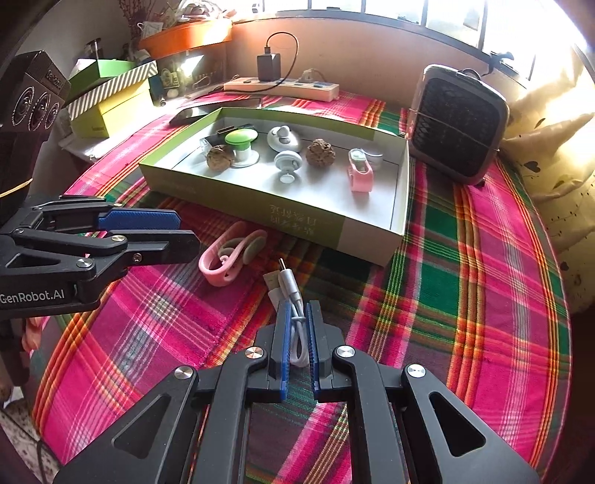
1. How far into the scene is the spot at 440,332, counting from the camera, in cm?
12.4 cm
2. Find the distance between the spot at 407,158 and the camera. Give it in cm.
17.9 cm
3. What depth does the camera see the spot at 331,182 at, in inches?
8.1 in
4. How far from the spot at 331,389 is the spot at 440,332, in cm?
10.4 cm
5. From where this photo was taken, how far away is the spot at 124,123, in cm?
35.7 cm
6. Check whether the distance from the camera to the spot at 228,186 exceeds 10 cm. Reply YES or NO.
YES
